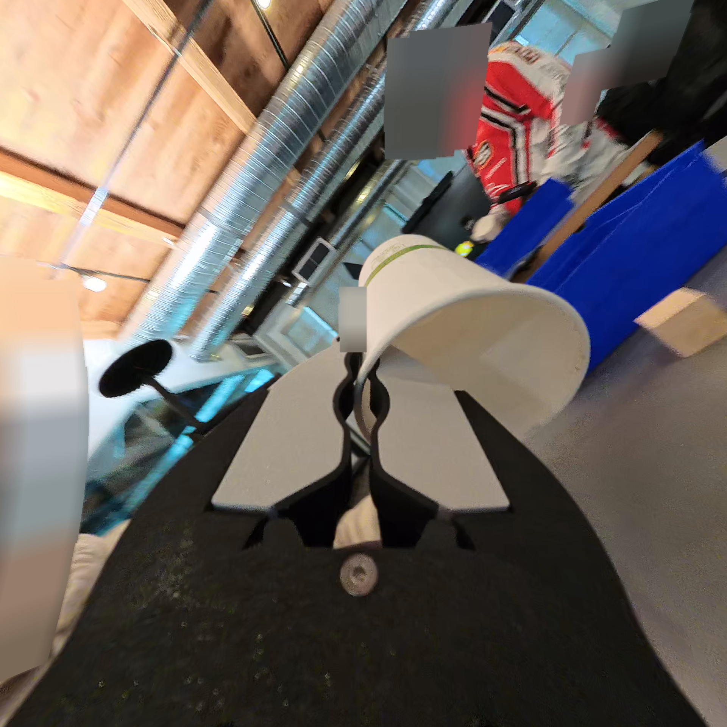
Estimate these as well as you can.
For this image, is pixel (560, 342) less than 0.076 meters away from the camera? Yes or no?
no
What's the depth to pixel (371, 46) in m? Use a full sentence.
In camera coordinates, pixel (371, 46) has a depth of 2.54 meters.
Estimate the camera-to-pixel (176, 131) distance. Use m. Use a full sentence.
Pixel (176, 131) lies at roughly 2.46 meters from the camera.
